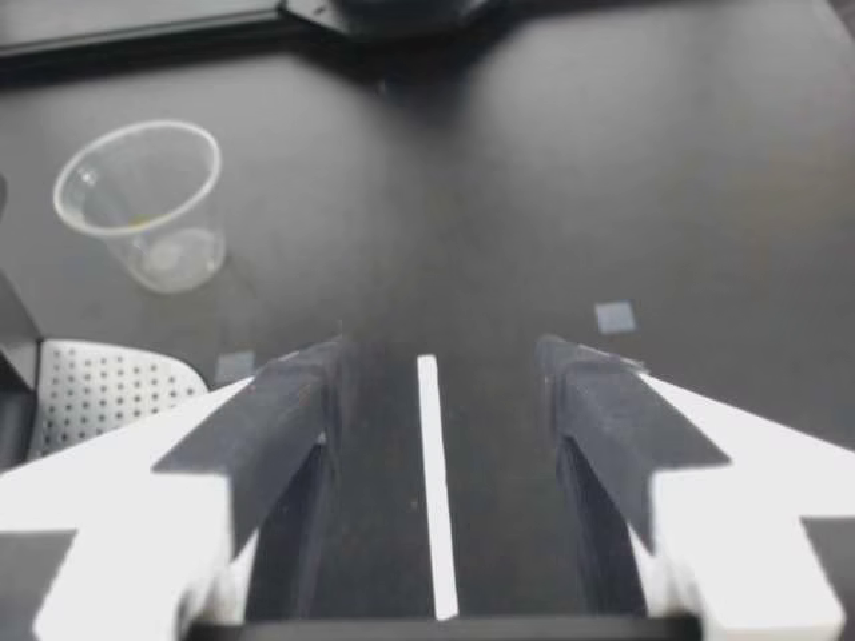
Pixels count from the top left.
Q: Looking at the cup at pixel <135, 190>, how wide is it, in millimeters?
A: Edge to edge, the cup at pixel <135, 190> spans 82 mm.
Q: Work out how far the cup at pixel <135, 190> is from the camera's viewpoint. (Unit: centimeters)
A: The distance from the camera to the cup at pixel <135, 190> is 50.9 cm.
